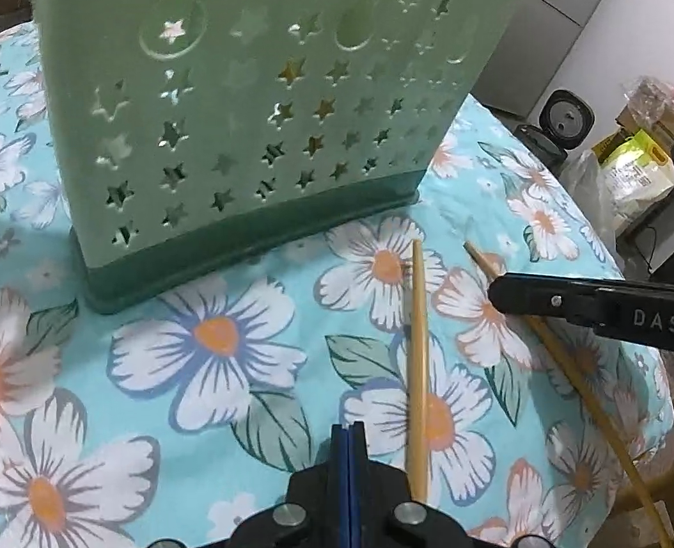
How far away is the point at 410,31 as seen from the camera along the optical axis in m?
0.121

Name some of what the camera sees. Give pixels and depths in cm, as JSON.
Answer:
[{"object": "green utensil holder", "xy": [249, 103], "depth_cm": 11.0}]

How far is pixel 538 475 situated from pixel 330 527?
4.32 inches

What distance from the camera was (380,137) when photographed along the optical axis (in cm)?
16.5

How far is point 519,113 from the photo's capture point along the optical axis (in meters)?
2.054

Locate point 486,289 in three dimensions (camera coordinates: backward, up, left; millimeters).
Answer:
(-189, -6, -75)

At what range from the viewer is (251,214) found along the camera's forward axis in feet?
0.494

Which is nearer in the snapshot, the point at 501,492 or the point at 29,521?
the point at 29,521

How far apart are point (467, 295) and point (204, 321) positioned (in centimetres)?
12.0

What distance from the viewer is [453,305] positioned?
0.174 meters

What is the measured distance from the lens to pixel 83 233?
0.105m

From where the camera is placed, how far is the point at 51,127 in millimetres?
77

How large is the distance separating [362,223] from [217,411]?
11.4 cm

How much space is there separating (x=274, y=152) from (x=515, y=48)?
213.2cm

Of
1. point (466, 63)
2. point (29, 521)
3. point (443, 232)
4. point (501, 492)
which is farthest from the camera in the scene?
point (443, 232)

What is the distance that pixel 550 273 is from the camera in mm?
218

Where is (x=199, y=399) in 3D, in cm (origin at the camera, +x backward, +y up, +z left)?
(-11.3, -3.8, 4.4)

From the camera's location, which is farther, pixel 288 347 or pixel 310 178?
pixel 310 178
